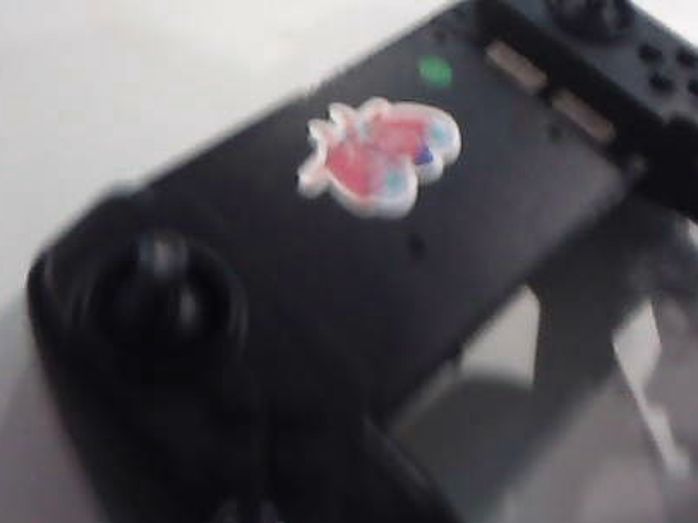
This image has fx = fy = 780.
From the image, the width of the red-white sticker is estimated at 4 cm.
Seen from the camera, the red-white sticker lies at a depth of 21 cm.
